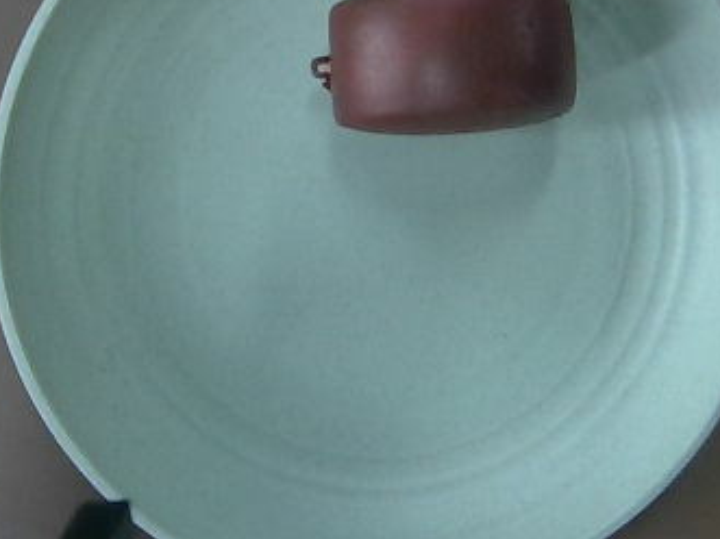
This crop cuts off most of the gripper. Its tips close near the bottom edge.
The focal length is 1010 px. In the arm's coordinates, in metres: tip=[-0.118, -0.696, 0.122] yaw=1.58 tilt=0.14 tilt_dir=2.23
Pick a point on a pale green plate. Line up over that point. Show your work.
Pale green plate: pixel (373, 368)
Going straight down, the gripper lands at: (356, 364)
Offset right in the image ~ 0.004 m
Offset up in the image ~ -0.001 m
Image right, in the arm's axes = (cos(yaw), sin(yaw)) = (cos(1.58), sin(1.58)) = (-0.009, 1.000)
Image up, in the arm's axes = (-sin(yaw), cos(yaw)) = (-1.000, -0.009)
Move = offset right * image right + offset up * image up = 0.004 * (-0.009, 1.000) + (-0.001) * (-1.000, -0.009) = (0.001, 0.004) m
Goal = tip + move = (-0.118, -0.696) + (0.001, 0.004) = (-0.117, -0.692) m
Distance to move = sqrt(0.001**2 + 0.004**2) = 0.004 m
Lined up before moving (within 0.02 m)? 0.004 < 0.02, so yes
